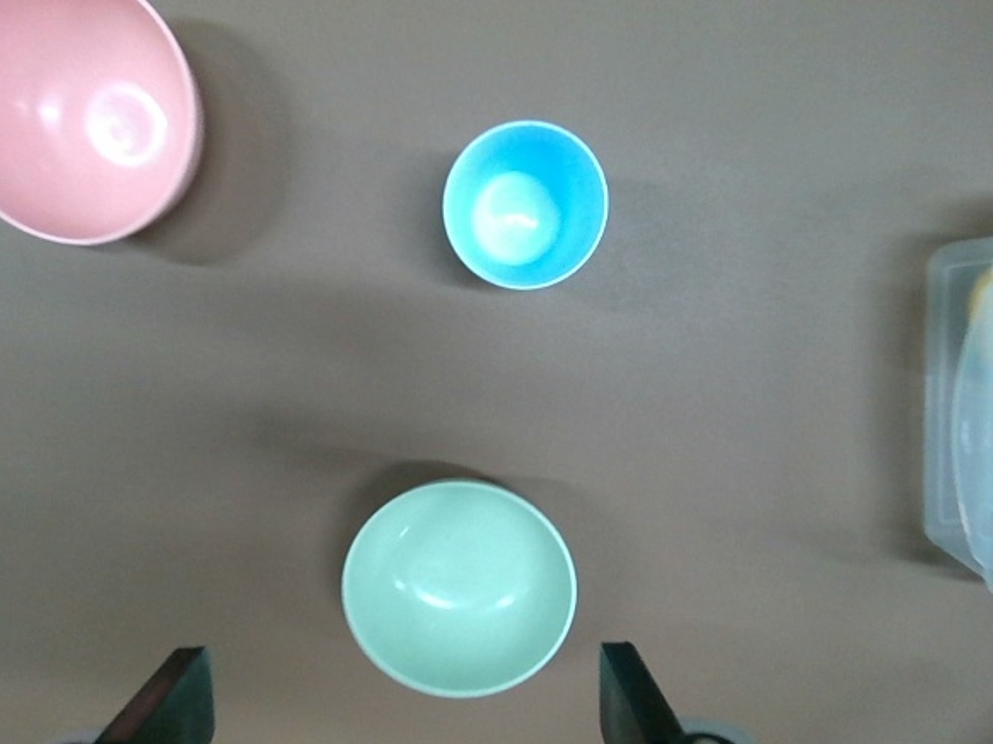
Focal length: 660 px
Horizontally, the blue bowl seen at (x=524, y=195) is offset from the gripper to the right.
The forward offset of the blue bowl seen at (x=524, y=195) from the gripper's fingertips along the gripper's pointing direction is 239 millimeters.
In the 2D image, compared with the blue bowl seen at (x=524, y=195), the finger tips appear lower.
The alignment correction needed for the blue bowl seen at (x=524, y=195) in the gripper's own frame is 56 millimeters right and 159 millimeters up.
